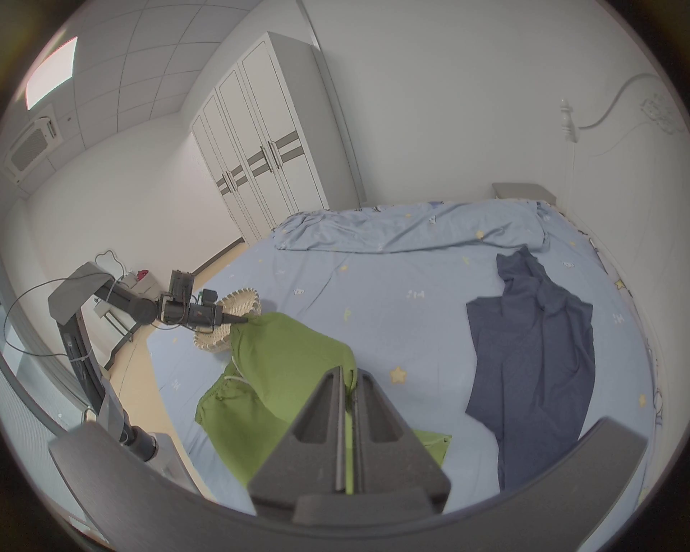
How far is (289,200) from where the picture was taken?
154.4 centimetres

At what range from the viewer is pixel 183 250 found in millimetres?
2801

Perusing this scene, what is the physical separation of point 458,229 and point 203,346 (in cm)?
93.8

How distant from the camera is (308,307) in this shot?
1.942 feet

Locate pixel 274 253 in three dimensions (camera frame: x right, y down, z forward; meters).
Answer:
(-0.422, -0.139, 1.082)

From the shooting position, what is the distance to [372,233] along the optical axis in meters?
0.791

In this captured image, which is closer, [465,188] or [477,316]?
[477,316]

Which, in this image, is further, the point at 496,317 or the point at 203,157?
the point at 203,157

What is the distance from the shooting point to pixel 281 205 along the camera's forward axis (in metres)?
1.629

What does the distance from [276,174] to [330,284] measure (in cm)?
128.3

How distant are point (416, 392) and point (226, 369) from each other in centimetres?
46.0

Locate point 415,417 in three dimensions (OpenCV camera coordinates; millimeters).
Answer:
(125, 246, 266)

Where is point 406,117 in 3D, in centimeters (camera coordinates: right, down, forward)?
(47.2, -121.0, 111.4)

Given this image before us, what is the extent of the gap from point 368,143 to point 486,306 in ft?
5.161

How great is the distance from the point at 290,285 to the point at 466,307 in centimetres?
61.3

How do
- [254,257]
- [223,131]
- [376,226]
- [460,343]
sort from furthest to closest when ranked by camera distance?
[223,131]
[254,257]
[376,226]
[460,343]

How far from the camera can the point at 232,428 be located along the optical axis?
27.9 cm

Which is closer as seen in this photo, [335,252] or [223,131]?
[335,252]

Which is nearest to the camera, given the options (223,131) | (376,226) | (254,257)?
(376,226)

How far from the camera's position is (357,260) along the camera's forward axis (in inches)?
28.89

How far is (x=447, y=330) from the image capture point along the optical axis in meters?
0.384

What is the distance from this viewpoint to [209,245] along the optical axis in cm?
298.6

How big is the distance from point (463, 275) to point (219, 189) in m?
2.581
